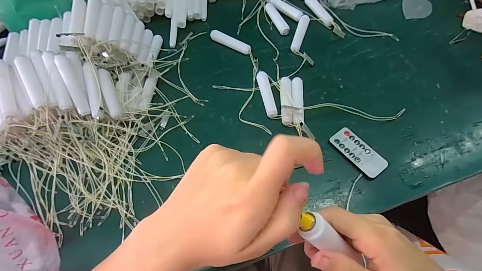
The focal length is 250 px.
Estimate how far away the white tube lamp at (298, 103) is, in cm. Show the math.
Edges: (296, 77), (298, 123)
Physical size parallel to the image plane ≈ 7.6 cm
Apparent size = √((298 − 296)² + (123 − 77)²) = 46 px
Depth = focal length × physical size / apparent size = 250 × 7.6 / 46 = 41.3 cm
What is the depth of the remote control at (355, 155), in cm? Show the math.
Edges: (335, 133), (381, 172)
Physical size parallel to the image plane ≈ 8.9 cm
Apparent size = √((381 − 335)² + (172 − 133)²) = 60 px
Depth = focal length × physical size / apparent size = 250 × 8.9 / 60 = 37.1 cm
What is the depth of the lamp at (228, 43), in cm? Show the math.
Edges: (210, 33), (250, 51)
Physical size parallel to the image plane ≈ 8.6 cm
Apparent size = √((250 − 210)² + (51 − 33)²) = 44 px
Depth = focal length × physical size / apparent size = 250 × 8.6 / 44 = 48.9 cm
